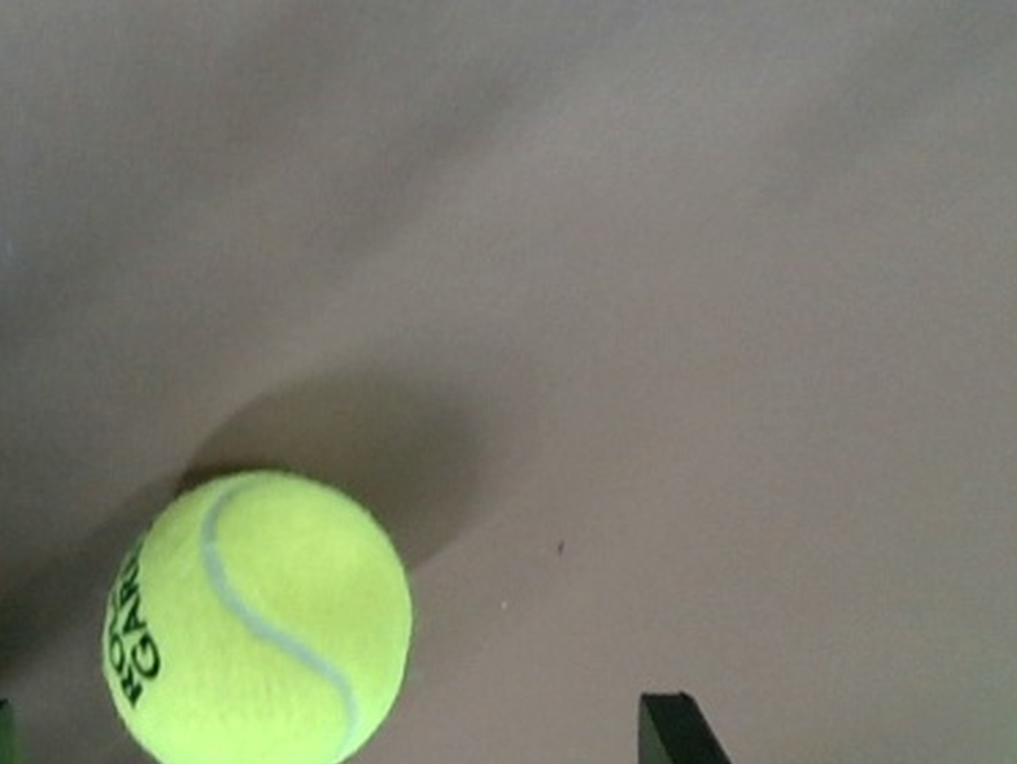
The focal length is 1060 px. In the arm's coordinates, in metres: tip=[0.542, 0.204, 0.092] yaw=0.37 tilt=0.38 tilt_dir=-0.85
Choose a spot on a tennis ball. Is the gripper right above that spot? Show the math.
Tennis ball: pixel (257, 634)
Spot straight below the gripper: (290, 399)
Offset right in the picture: about -0.012 m
Offset up in the picture: about -0.019 m
Picture right, in the arm's axes = (cos(yaw), sin(yaw)) = (cos(0.37), sin(0.37)) = (0.932, 0.362)
Picture up, in the arm's axes = (-sin(yaw), cos(yaw)) = (-0.362, 0.932)
Move = offset right * picture right + offset up * picture up = -0.012 * (0.932, 0.362) + (-0.019) * (-0.362, 0.932) = (-0.004, -0.022) m
New position = tip + move = (0.542, 0.204) + (-0.004, -0.022) = (0.538, 0.182) m
Length of the move = sqrt((-0.004)^2 + (-0.022)^2) = 0.022 m
Lined up (within 0.02 m)? 0.022 >= 0.02, so no
